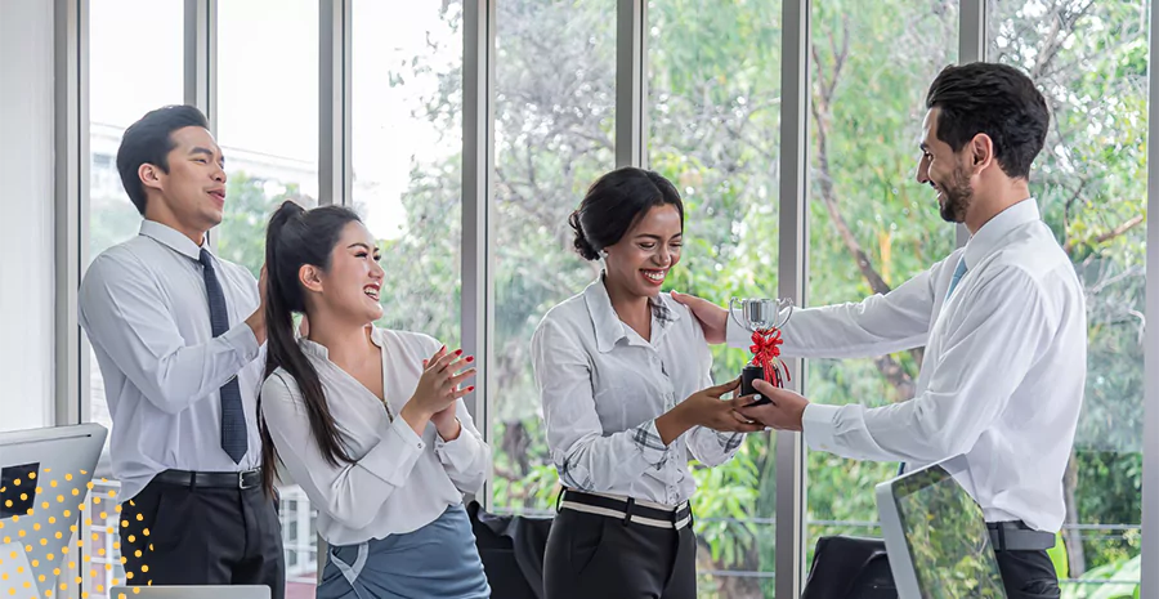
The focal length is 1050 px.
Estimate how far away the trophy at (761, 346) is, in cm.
228.1
